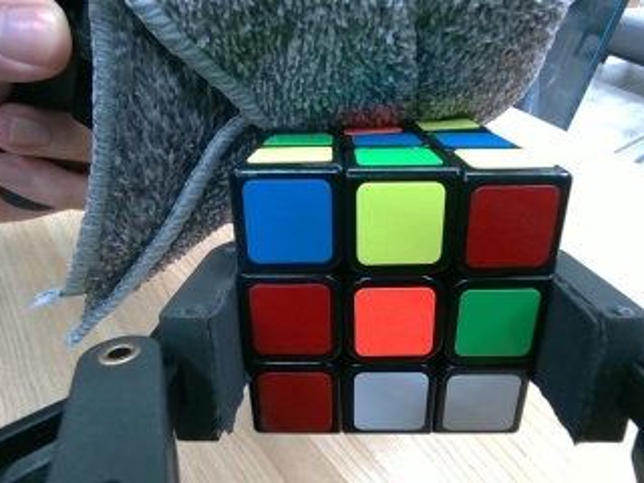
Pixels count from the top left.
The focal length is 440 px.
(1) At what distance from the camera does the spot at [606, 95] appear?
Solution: 99.2 in
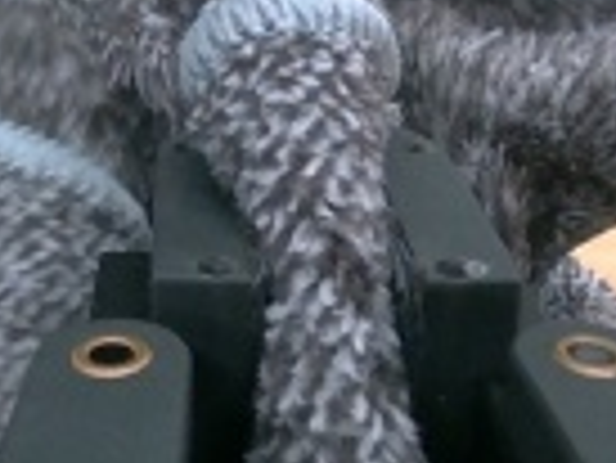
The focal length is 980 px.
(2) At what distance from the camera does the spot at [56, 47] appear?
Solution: 4.4 in
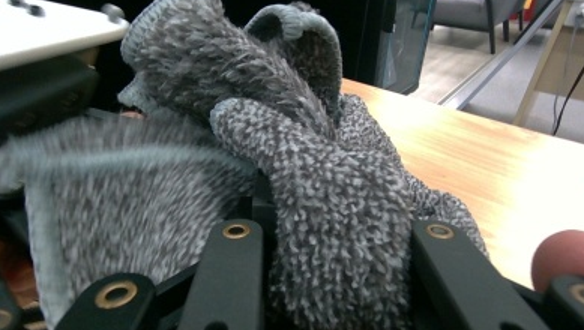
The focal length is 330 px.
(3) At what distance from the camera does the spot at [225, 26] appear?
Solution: 3.7 in
